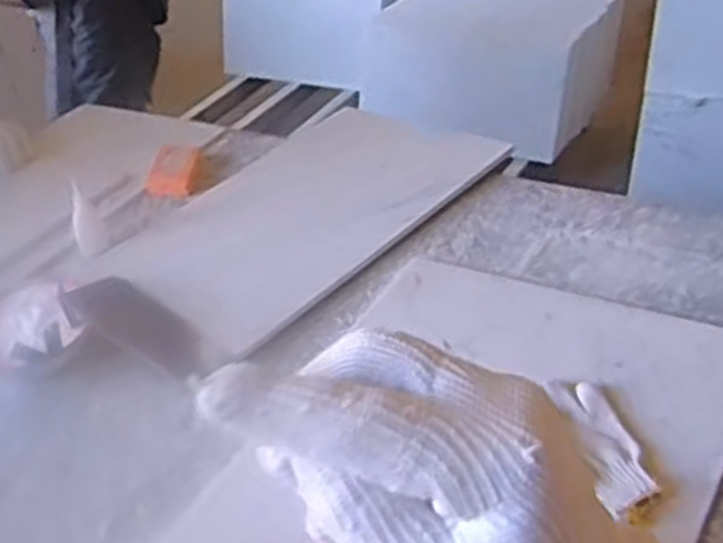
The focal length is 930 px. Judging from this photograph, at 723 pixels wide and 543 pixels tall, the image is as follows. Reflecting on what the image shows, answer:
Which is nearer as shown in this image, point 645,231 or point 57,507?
point 57,507

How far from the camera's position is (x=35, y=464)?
88.1 cm

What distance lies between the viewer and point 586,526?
273 mm

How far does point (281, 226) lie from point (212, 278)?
130 mm

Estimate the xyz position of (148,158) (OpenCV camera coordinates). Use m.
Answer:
(-0.320, -0.167, 1.396)

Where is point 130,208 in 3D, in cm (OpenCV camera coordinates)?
(-31.9, -8.6, 127.7)

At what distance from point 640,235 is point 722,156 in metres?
1.131

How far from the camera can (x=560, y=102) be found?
8.455ft

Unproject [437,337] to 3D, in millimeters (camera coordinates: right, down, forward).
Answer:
(81, 73, 1012)

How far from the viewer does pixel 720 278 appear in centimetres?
106.3

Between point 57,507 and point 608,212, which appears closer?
point 57,507

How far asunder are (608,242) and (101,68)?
1155 millimetres

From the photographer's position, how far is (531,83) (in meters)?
2.587

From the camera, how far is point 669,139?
7.208ft

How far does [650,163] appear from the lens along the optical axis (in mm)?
2238

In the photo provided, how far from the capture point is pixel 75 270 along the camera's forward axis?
1.152 meters

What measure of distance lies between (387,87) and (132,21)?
3.882 feet

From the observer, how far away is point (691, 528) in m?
0.762

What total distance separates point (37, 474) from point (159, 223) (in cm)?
46.0

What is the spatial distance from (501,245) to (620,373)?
0.285 meters
